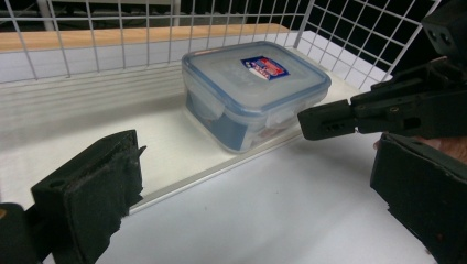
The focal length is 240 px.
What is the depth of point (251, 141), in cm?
19.7
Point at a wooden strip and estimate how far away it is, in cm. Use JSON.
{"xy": [111, 37], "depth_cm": 33.5}
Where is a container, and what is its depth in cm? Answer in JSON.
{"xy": [256, 89], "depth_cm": 18.8}
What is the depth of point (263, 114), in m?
0.172
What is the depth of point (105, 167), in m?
0.068
